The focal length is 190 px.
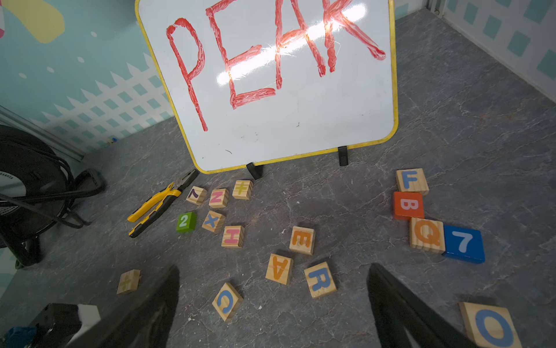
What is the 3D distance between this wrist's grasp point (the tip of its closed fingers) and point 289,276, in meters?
0.179

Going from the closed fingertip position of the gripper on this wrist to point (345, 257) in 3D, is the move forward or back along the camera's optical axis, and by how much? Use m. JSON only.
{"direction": "forward", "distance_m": 0.155}

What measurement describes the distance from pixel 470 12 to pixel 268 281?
0.606 m

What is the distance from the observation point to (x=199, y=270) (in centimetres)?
31.5

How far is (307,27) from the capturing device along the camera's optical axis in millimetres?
270

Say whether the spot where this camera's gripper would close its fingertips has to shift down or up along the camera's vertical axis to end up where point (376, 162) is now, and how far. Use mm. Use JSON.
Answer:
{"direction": "up", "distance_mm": 60}

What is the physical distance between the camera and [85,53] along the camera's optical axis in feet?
1.679

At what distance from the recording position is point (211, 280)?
0.300 metres

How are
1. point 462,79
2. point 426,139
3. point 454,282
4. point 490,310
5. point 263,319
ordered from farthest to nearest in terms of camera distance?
1. point 462,79
2. point 426,139
3. point 263,319
4. point 454,282
5. point 490,310

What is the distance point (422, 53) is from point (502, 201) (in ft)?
0.944

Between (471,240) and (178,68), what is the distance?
45.2 cm

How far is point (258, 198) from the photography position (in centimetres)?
34.5

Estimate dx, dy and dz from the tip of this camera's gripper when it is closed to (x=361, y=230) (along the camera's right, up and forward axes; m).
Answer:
(0.117, -0.026, 0.164)

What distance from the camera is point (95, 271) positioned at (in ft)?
1.309

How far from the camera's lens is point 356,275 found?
0.236 metres

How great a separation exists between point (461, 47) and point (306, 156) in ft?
1.107

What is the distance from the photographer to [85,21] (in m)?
0.460

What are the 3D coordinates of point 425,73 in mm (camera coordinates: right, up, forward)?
(274, 159, 349)

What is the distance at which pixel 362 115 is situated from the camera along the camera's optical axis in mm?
289

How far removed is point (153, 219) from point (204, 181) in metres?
0.127

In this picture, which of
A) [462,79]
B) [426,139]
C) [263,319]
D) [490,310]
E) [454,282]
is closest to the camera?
[490,310]

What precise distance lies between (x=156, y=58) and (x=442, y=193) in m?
0.468

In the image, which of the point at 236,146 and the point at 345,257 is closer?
the point at 345,257

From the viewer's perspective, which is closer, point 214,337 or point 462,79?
point 214,337

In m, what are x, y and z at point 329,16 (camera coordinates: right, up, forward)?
(0.075, 0.190, 0.259)

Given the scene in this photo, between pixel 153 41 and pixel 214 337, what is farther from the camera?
pixel 153 41

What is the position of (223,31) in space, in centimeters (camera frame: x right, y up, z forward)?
(-7.6, 19.5, 29.7)
